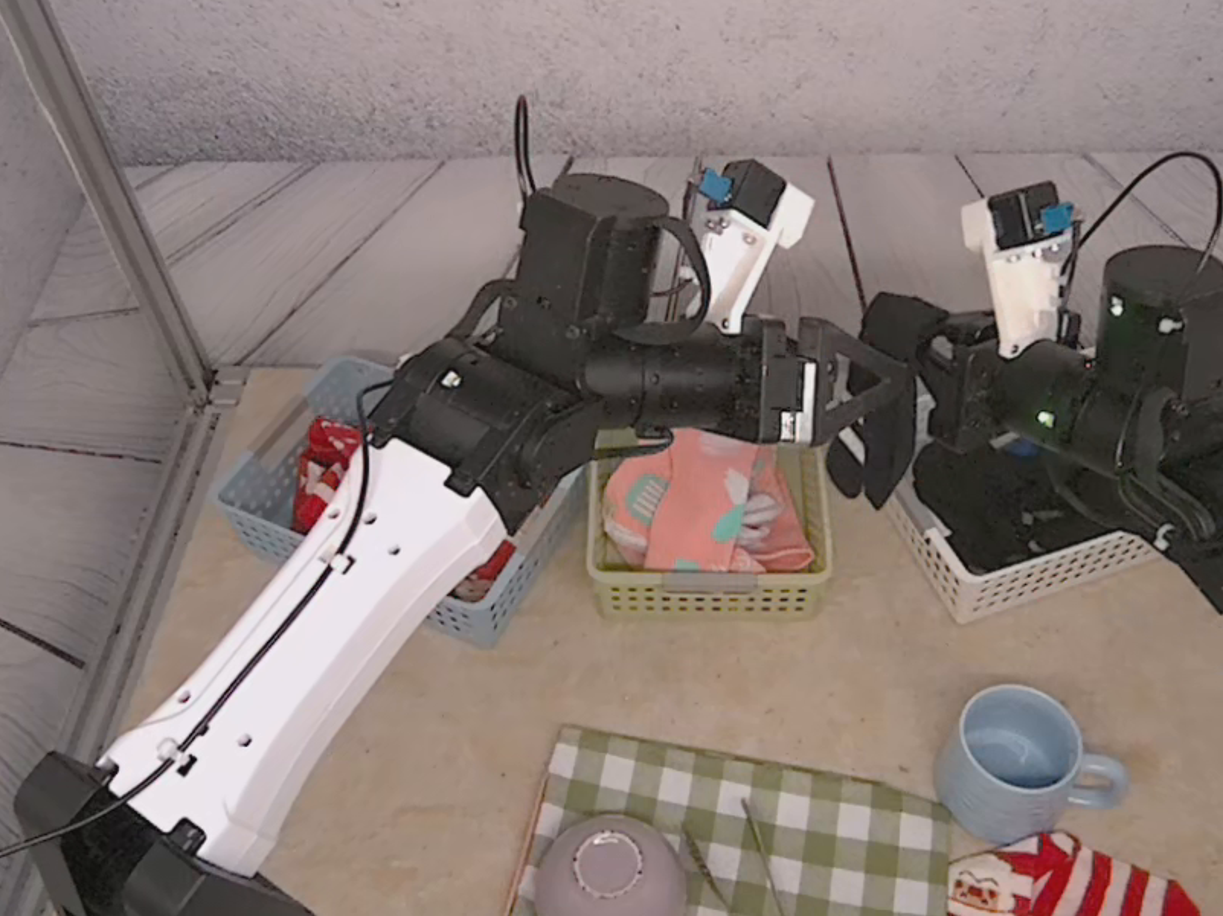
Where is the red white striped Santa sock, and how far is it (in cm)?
(1075, 889), 86.9 cm
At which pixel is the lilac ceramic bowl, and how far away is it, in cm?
(612, 887), 81.0 cm
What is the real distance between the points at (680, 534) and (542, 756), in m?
0.226
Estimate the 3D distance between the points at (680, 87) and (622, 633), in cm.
49.2
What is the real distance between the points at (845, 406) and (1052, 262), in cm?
14.4
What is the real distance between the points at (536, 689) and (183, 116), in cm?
60.8
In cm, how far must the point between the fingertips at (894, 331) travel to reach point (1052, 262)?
13.2
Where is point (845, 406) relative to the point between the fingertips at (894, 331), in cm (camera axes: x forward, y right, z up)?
-13.4, -5.1, -5.4
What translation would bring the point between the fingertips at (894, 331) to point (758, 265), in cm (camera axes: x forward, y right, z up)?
-13.7, -9.7, 2.0
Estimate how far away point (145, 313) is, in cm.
117.6
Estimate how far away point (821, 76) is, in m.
1.021
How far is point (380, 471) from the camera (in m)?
0.495
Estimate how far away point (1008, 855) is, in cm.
87.2
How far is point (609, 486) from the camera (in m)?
1.054
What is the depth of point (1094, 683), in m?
0.994
